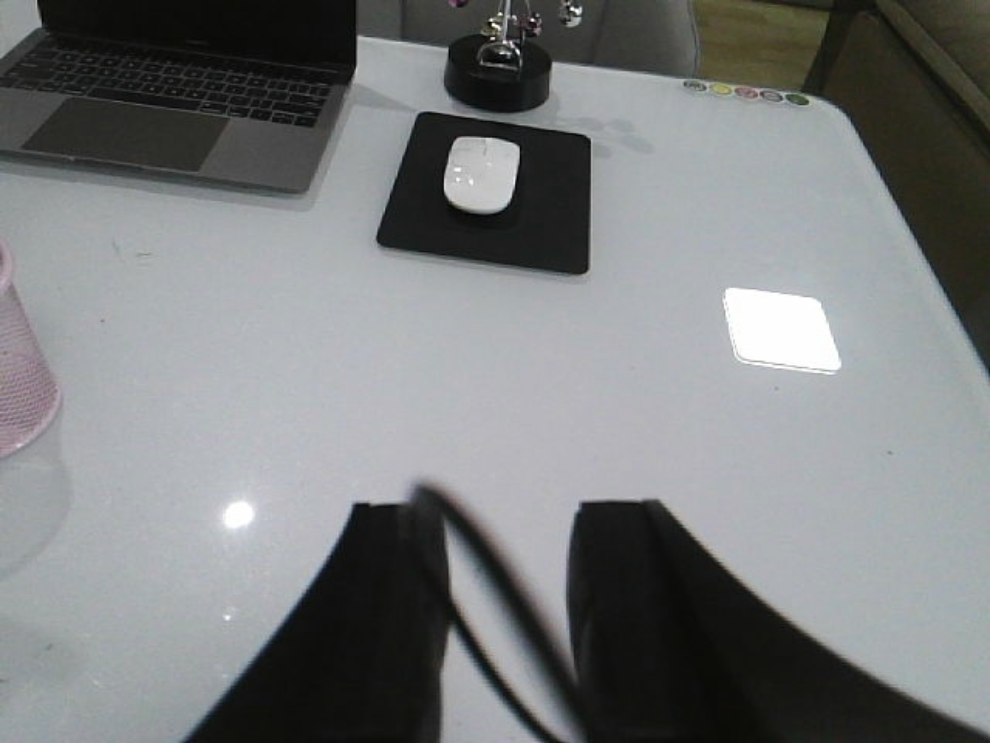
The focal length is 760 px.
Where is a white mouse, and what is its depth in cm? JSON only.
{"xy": [483, 163], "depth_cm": 62.5}
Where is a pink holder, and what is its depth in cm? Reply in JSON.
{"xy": [28, 390], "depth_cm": 41.1}
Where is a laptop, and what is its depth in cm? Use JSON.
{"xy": [221, 92], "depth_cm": 68.2}
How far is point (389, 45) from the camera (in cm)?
80.5
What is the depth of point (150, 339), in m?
0.483
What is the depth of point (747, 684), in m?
0.067
